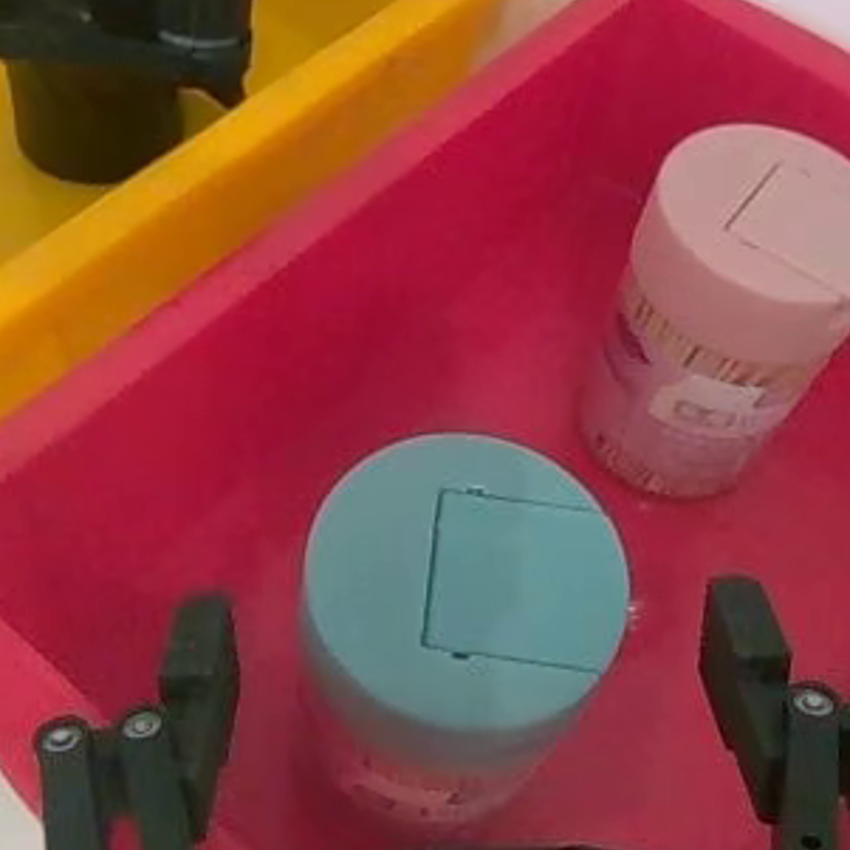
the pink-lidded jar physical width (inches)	1.8
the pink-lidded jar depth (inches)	8.5
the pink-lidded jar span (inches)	3.5
